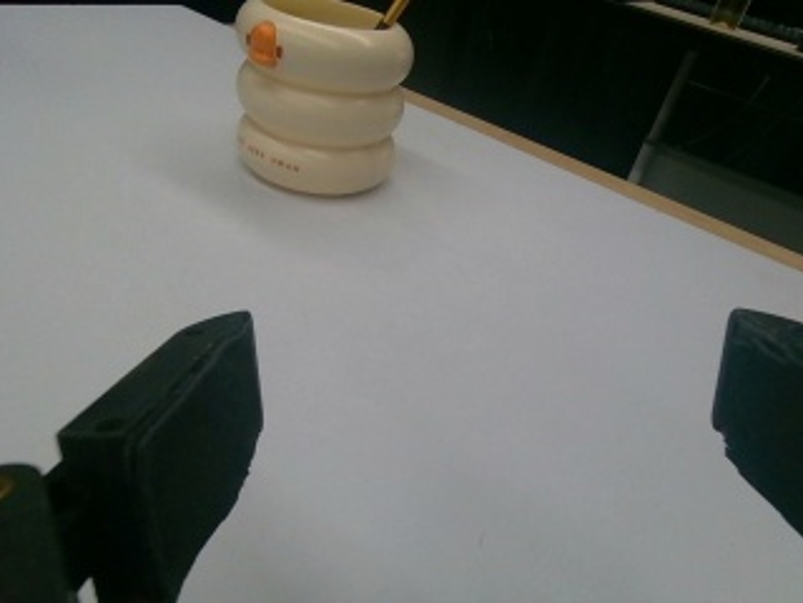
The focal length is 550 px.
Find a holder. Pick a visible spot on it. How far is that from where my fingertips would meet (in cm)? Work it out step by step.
Where the fingertips would meet: pixel (481, 333), depth ≈ 11.2 cm
Holder: pixel (322, 106), depth ≈ 30.5 cm
Forward = object depth - fingertip depth = 30.5 - 11.2 = 19.3 cm
Right of the fingertips ≈ -7.3 cm
Down from the fingertips ≈ -11.5 cm
Total distance = √(forward² + right² + down²) = √(19.3² + (-7.3)² + (-11.5)²) = 23.6 cm
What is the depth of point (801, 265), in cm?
48.2
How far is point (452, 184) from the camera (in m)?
0.40
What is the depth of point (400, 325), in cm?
25.9
